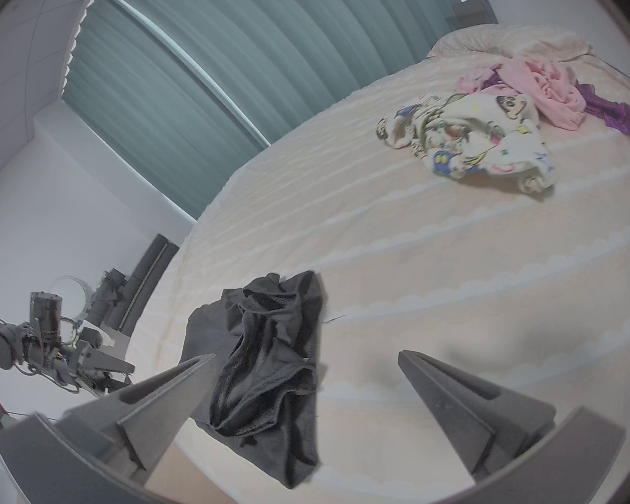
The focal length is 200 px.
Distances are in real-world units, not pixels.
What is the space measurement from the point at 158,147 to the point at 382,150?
2265 mm

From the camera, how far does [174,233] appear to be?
83.64 inches

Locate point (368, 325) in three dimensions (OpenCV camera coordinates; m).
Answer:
(0.051, 0.069, 0.178)

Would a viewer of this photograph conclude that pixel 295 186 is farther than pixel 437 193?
Yes

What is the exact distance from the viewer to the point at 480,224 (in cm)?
16.5

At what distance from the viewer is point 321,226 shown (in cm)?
31.4

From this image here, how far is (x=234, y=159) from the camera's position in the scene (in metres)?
1.655

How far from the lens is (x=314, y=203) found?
373 mm

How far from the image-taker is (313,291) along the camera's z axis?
0.227 meters

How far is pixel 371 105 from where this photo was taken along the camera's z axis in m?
0.572

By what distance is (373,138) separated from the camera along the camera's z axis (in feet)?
1.333

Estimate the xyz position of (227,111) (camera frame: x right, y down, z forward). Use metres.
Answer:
(-0.681, -1.136, 1.288)

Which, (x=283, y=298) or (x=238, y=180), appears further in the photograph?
(x=238, y=180)

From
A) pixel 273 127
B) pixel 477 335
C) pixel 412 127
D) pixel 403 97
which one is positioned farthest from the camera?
pixel 273 127

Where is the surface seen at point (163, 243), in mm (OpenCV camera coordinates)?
(-1807, -113, 1960)

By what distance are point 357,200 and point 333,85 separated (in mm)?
1330

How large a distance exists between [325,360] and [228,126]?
1.837 m

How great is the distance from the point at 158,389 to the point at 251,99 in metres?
1.731

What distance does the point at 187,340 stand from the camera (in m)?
0.311

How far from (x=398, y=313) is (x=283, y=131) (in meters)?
1.649

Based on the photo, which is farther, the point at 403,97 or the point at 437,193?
the point at 403,97

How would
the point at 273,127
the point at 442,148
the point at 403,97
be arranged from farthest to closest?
the point at 273,127
the point at 403,97
the point at 442,148

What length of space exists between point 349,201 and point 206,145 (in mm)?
1860
